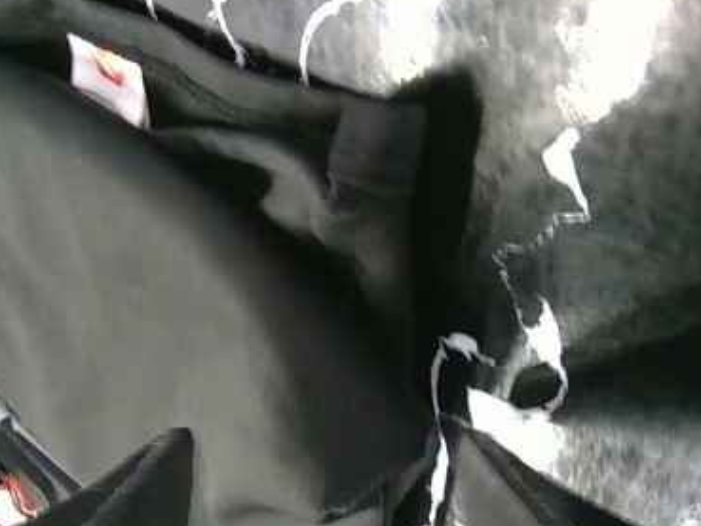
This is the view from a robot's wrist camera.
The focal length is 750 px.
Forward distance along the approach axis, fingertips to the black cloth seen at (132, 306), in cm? 4.6 cm
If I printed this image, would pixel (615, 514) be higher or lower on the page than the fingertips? lower
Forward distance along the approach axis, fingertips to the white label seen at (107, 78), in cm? 9.0 cm
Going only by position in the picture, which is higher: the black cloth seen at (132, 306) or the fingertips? the black cloth seen at (132, 306)
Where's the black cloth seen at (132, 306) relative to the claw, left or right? left
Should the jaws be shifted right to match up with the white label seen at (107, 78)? no
